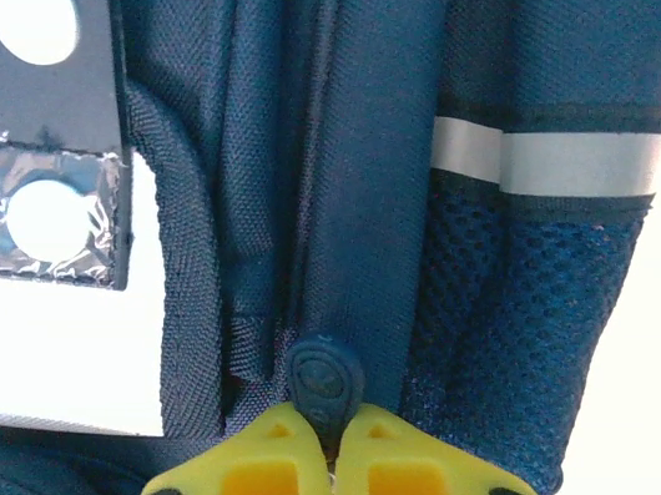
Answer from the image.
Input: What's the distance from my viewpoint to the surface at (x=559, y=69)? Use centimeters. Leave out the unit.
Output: 8.1
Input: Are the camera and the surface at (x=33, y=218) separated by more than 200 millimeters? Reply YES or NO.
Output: NO
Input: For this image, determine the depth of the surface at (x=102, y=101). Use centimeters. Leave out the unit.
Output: 7.9
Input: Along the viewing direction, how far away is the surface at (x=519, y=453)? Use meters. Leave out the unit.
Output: 0.090
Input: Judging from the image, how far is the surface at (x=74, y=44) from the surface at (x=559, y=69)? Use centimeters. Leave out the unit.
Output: 7.9
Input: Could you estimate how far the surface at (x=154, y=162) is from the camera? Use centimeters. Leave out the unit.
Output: 8.3
